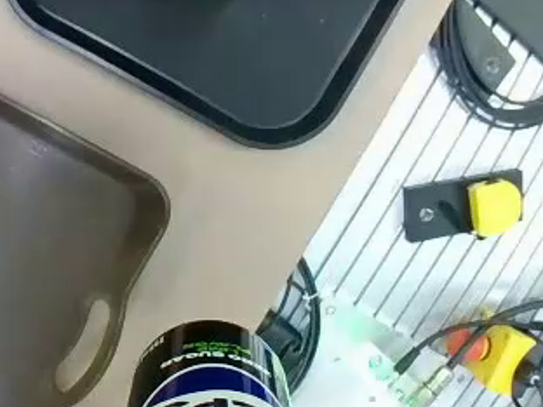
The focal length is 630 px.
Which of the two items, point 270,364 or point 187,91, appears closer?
point 270,364

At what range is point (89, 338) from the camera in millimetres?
459

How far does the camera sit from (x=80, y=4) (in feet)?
1.323

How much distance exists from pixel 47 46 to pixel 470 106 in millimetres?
446

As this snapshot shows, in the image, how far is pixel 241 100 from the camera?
44.9 cm

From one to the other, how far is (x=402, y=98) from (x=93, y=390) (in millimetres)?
416

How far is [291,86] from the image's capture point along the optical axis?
1.497 ft

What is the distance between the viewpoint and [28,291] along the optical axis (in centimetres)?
44.2

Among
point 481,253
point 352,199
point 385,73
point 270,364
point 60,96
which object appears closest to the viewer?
point 270,364

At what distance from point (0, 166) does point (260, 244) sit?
0.201 m

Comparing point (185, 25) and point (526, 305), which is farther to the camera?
point (526, 305)

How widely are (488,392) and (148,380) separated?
69.8cm

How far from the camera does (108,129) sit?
43.1 centimetres

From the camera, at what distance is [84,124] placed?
0.426m

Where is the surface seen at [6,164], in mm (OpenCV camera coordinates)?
(-185, -30, 416)

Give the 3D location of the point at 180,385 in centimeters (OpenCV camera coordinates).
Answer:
(-2.2, 4.5, 15.2)

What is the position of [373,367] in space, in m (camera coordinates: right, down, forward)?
(0.115, 0.178, 0.674)

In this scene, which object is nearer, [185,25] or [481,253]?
[185,25]

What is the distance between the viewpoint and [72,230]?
1.442 ft

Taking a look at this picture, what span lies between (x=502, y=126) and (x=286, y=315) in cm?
31.8

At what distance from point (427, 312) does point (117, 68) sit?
0.464m

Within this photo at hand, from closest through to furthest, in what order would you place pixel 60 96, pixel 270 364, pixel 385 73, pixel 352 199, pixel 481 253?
pixel 270 364, pixel 60 96, pixel 385 73, pixel 352 199, pixel 481 253

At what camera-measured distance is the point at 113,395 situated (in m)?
0.482
